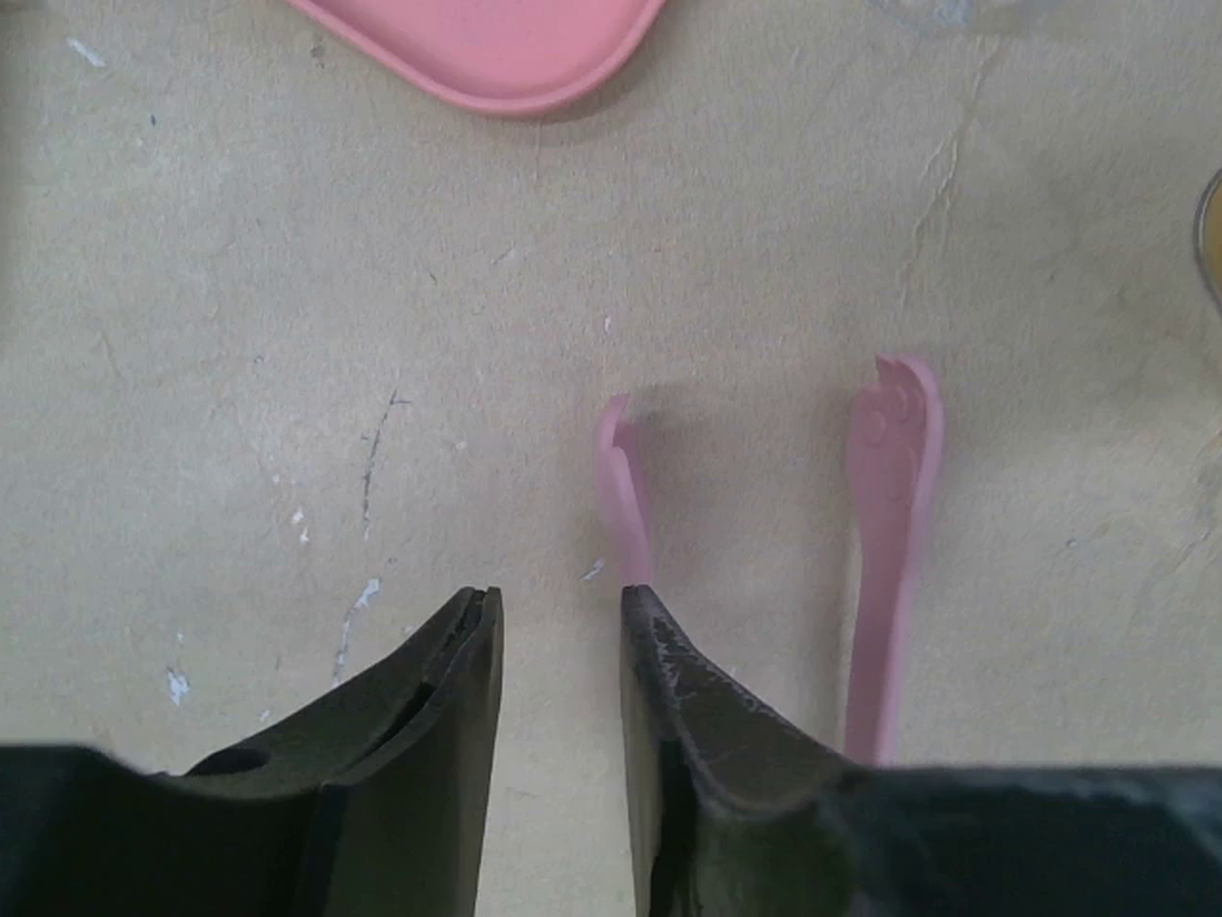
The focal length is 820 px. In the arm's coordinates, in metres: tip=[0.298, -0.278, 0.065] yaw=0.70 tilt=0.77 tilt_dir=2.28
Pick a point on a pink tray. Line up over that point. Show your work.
Pink tray: at (503, 56)
Where the gripper would land: (570, 556)
Error right in the picture ≈ -0.015 m
Error up in the picture ≈ 0.114 m
Picture right, in the arm's axes = (cos(yaw), sin(yaw)) = (cos(0.70), sin(0.70)) = (0.765, 0.644)
Picture up, in the arm's axes = (-sin(yaw), cos(yaw)) = (-0.644, 0.765)
Move = error right × picture right + error up × picture up = -0.015 × (0.765, 0.644) + 0.114 × (-0.644, 0.765) = (-0.085, 0.078) m
Goal = tip + move = (0.298, -0.278) + (-0.085, 0.078) = (0.213, -0.200) m
Length of the move = √((-0.085)² + 0.078²) = 0.115 m
Lined up before the move (within 0.02 m)? 0.115 ≥ 0.02, so no
